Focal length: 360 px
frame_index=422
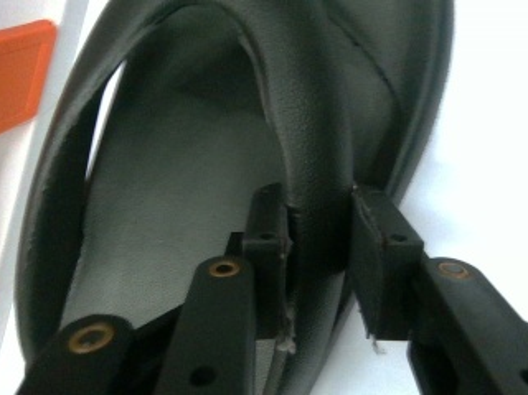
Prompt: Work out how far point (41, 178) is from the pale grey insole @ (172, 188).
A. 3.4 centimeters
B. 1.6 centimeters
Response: A

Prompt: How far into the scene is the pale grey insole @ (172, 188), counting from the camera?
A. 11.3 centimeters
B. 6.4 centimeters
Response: A

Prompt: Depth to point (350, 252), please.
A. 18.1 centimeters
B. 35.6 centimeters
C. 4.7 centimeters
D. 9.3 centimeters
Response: D

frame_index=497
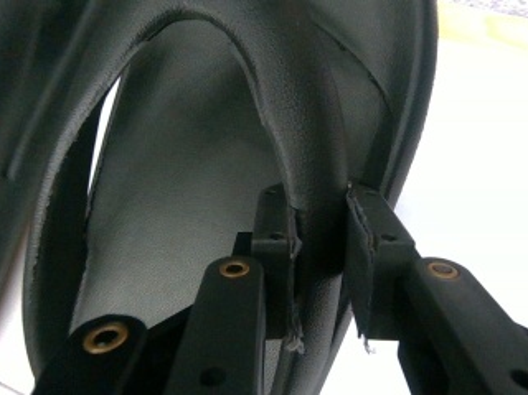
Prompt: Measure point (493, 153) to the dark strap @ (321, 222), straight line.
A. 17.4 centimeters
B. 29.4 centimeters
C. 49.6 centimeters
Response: B

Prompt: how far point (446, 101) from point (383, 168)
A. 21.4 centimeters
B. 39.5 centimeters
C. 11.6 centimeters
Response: A

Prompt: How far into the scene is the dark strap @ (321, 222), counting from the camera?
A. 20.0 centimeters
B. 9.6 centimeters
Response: B

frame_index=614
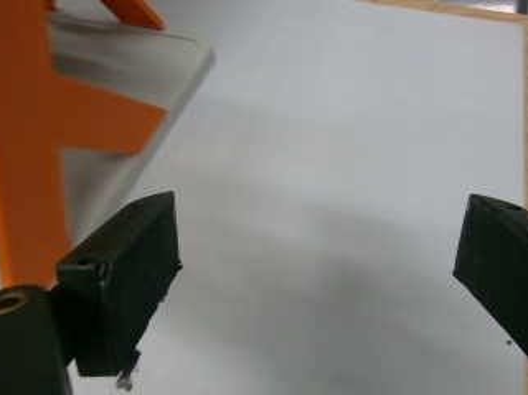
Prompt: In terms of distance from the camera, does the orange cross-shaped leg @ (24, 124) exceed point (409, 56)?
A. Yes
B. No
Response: B

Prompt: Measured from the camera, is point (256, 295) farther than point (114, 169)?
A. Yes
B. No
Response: B

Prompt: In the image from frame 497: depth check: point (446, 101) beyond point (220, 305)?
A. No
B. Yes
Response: B

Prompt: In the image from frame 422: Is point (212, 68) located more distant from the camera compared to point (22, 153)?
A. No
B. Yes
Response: A

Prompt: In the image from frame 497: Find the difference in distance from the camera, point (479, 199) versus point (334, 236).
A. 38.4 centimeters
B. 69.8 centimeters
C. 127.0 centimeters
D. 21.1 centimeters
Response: D

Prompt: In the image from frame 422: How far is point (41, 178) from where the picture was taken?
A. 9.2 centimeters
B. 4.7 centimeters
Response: A

